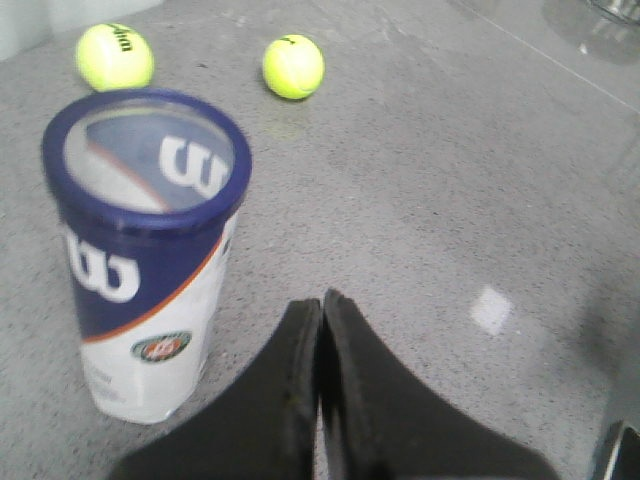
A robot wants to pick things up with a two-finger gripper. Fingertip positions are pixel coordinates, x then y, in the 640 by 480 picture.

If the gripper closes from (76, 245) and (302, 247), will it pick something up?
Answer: No

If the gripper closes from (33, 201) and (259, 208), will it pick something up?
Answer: Yes

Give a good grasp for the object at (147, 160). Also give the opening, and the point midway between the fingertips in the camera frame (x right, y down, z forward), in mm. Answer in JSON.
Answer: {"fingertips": [[31, 202], [261, 206]], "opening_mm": 90, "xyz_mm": [-70, -6, 208]}

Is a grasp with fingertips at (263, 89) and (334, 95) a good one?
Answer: No

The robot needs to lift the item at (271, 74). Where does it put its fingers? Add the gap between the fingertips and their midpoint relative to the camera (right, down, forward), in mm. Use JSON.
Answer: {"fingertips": [[255, 65], [329, 77]], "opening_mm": 82, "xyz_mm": [-29, -159, 531]}

